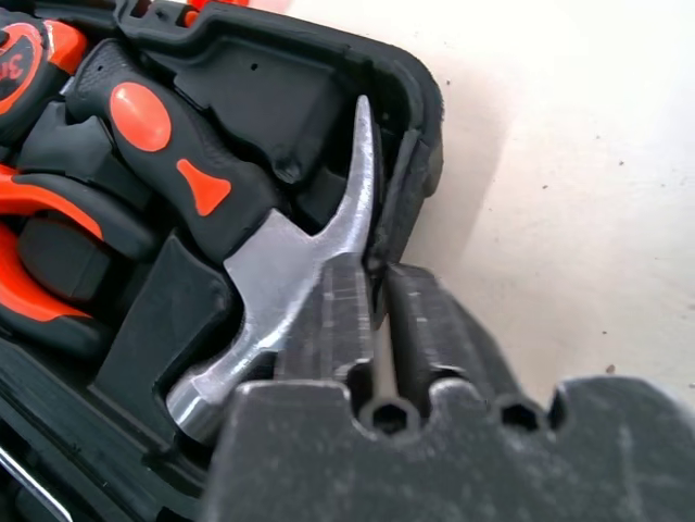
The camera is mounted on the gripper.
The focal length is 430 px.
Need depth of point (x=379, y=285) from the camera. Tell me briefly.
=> Close to 0.104 m.
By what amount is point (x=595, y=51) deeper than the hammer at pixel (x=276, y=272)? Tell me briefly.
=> Around 0.021 m, I think.
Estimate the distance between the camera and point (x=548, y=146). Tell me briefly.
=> Roughly 0.129 m from the viewpoint.
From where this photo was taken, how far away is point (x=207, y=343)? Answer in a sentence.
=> It's 0.122 m away.
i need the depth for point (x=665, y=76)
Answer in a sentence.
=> It's about 0.125 m away.
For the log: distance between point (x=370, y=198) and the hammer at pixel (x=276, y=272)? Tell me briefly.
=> Estimated: 0.031 m.
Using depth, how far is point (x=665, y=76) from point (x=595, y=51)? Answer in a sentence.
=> The distance is about 0.020 m.
